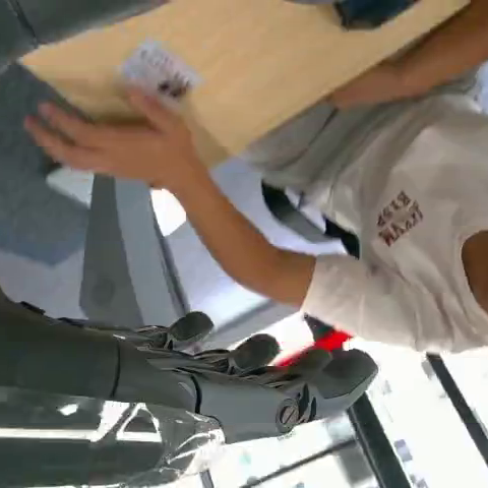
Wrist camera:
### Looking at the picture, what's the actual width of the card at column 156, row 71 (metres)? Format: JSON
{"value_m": 0.050}

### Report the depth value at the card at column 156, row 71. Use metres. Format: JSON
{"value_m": 0.472}

